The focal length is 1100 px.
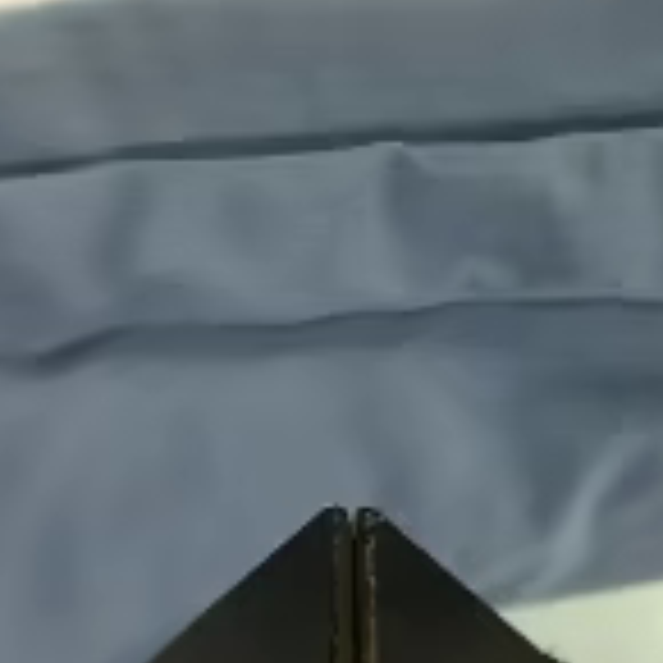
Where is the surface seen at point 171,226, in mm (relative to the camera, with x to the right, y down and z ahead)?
(-41, -27, 282)

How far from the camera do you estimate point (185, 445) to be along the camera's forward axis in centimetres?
28.3

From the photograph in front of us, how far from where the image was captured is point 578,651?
403mm

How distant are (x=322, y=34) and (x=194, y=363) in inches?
4.06

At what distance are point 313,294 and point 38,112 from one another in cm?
9.1

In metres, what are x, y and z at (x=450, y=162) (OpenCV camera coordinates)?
(0.038, -0.054, 0.350)

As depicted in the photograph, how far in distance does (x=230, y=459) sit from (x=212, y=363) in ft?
0.086

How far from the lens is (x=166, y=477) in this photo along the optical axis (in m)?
0.279

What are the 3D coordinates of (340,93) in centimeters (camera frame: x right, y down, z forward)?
(0.3, -6.9, 32.0)

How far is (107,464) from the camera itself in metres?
0.268

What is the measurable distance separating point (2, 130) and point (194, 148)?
52 millimetres

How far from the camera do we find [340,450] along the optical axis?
31.9 centimetres

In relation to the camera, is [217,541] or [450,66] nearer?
[217,541]

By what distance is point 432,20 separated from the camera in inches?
13.59

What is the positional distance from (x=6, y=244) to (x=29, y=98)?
0.114 feet

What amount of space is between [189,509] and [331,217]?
0.306 ft

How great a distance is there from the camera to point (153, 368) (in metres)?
0.278

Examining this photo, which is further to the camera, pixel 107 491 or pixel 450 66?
pixel 450 66

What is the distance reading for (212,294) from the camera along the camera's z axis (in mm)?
289

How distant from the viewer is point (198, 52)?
0.950 ft
